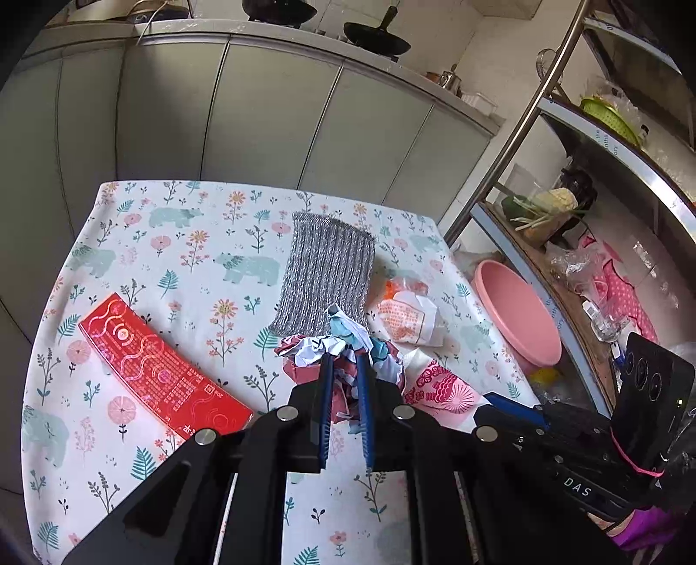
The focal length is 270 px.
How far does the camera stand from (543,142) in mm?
730

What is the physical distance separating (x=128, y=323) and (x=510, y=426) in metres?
0.265

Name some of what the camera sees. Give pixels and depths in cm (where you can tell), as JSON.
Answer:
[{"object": "metal rack", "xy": [544, 100]}, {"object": "red box", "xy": [161, 378], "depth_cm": 12.6}, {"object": "grey knitted cloth", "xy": [326, 274], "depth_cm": 24.8}, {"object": "floral tablecloth", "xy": [174, 261], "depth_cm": 21.1}]

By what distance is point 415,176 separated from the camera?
1.080 metres

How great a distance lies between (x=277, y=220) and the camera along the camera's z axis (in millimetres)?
304

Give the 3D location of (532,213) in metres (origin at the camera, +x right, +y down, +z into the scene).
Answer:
(0.479, -0.211, 0.543)

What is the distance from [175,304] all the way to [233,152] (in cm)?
85.5

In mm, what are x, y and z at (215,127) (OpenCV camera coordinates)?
(-446, -578, 707)

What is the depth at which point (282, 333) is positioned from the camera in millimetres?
208

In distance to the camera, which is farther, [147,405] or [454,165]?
[454,165]

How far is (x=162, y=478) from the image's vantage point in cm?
4.5

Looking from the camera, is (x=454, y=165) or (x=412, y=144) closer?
(x=412, y=144)

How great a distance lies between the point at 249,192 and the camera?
1.007 ft

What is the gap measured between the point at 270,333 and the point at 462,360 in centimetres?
20.0

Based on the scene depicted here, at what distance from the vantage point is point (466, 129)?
91.9 centimetres

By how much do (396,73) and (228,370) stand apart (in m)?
1.018

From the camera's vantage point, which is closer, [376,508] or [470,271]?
[376,508]

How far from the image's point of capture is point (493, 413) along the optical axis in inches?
5.94
